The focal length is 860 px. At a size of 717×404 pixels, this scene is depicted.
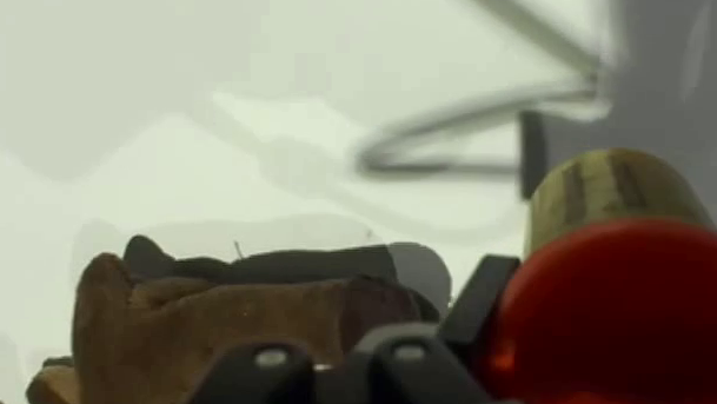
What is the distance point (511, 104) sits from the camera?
0.260 m

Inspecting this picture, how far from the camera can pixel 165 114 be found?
0.300 m

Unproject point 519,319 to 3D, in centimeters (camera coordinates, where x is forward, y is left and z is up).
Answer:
(13.9, -2.6, -1.9)

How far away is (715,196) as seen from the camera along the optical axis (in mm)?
253

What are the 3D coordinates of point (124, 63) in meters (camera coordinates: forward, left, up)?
(0.295, 0.076, 0.046)

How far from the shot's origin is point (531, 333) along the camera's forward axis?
139 millimetres

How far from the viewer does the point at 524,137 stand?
0.264 m

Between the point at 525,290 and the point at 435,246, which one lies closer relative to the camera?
the point at 525,290

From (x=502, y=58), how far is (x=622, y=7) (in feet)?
0.125

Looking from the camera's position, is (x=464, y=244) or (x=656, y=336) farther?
(x=464, y=244)

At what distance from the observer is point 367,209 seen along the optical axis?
29.3 centimetres

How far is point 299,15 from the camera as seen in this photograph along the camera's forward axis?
0.268 metres

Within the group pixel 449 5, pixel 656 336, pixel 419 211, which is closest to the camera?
pixel 656 336

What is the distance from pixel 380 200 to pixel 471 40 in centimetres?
6.5

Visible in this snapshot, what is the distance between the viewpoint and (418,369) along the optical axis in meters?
0.119

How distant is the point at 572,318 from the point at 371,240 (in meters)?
0.162

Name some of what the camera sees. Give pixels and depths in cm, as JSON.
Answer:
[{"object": "red-lidded yellow cup", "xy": [639, 342], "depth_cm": 13.7}]
